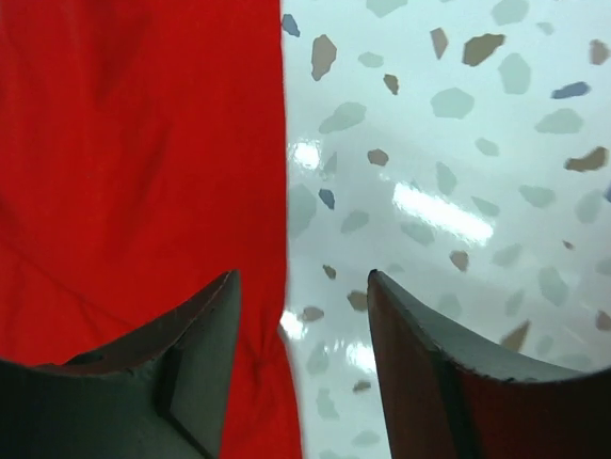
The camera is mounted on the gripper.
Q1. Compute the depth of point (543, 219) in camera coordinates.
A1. approx. 20.4 cm

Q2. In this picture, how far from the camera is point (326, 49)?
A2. approx. 20.1 cm

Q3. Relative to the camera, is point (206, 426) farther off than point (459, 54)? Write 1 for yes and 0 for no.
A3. 0

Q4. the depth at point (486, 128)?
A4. approx. 20.0 cm

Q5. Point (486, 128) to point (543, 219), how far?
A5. approx. 5.3 cm

